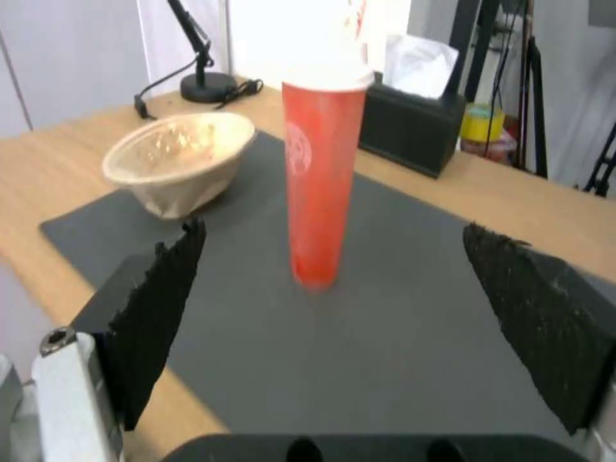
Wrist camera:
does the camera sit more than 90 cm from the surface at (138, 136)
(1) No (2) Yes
(1) No
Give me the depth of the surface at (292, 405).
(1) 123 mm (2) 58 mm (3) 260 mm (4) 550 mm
(3) 260 mm
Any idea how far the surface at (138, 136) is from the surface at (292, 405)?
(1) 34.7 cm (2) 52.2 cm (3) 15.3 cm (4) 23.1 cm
(1) 34.7 cm
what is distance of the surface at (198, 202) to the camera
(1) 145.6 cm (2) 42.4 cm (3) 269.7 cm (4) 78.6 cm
(2) 42.4 cm
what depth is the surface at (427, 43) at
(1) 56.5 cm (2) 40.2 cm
(1) 56.5 cm
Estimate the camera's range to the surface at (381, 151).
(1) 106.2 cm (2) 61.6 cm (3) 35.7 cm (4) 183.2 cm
(2) 61.6 cm
